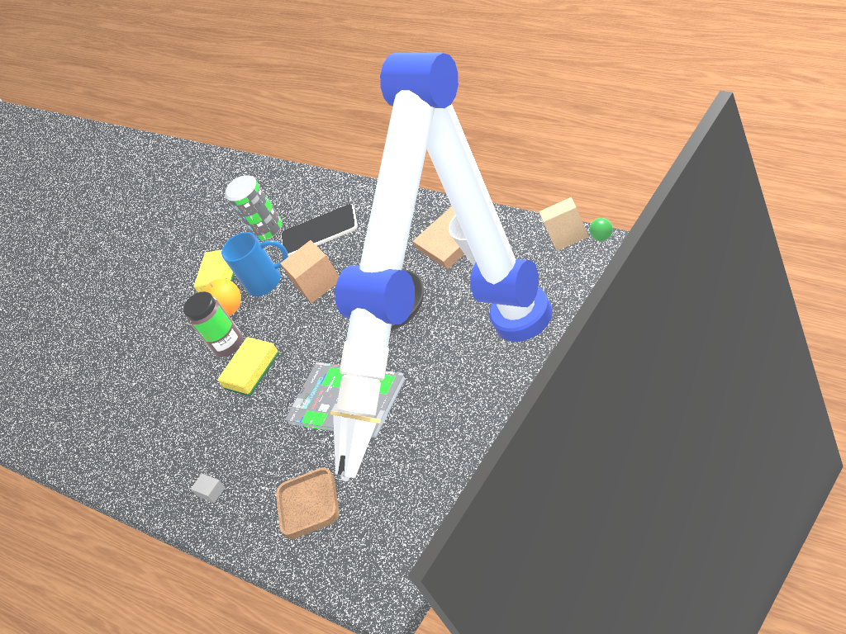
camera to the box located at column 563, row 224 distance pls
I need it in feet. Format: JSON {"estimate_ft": 7.8}
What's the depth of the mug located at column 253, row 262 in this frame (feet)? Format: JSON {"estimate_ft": 8.5}
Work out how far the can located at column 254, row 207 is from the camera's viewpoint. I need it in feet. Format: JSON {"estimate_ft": 8.8}
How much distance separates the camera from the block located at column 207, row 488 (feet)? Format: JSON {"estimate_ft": 7.7}
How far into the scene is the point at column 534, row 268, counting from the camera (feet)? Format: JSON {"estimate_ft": 7.5}
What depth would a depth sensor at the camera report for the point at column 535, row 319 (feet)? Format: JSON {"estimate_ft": 7.5}
